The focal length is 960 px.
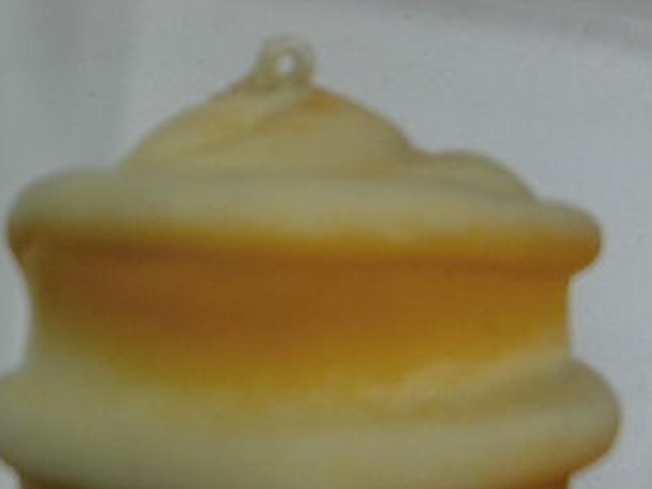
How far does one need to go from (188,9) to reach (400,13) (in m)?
0.047

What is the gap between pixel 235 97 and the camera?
0.208 metres

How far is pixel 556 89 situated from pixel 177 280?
98 mm

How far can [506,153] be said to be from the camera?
22.7 cm

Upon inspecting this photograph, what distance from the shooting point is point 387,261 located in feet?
0.653

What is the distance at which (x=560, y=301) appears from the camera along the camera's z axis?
23.3 centimetres

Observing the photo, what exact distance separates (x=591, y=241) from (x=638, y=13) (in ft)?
0.178

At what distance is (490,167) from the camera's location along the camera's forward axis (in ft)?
0.740

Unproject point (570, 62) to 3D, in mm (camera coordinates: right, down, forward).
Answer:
(55, -42, 222)

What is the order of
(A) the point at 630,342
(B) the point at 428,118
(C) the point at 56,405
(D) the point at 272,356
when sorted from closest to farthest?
(C) the point at 56,405 → (D) the point at 272,356 → (B) the point at 428,118 → (A) the point at 630,342

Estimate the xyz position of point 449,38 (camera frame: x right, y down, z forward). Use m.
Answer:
(0.027, -0.046, 0.215)

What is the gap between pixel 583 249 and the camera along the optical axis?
0.778 feet

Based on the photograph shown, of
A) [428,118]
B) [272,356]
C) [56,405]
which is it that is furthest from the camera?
[428,118]

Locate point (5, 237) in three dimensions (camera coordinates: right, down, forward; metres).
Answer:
(-0.071, -0.001, 0.208)

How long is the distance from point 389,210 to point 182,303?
0.152ft

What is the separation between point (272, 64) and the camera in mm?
208

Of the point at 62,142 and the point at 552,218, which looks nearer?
the point at 62,142

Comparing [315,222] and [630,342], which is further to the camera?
[630,342]

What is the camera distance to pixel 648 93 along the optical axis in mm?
228

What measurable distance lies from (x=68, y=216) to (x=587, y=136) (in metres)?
0.125

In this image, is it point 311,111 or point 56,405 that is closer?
point 56,405

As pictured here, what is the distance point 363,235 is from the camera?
195 mm
